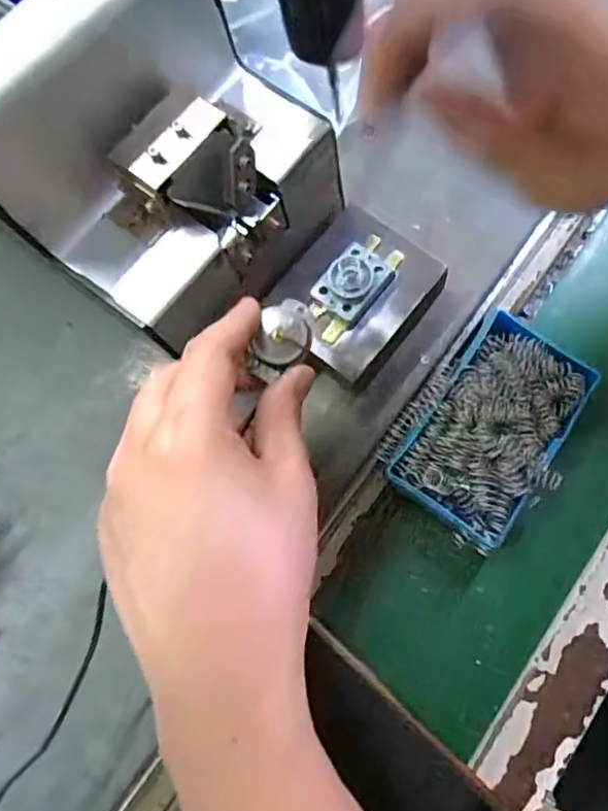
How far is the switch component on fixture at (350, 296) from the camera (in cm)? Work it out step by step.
Opposite edges: (397, 250), (321, 340)
True span ≈ 6.0 cm
Span in the image = sqrt((397 - 321)^2 + (340 - 250)^2) = 118 px
Focal length ≈ 590 px
Depth = focal length * true span / span in the image = 590 * 6.0 / 118 = 30.0 cm
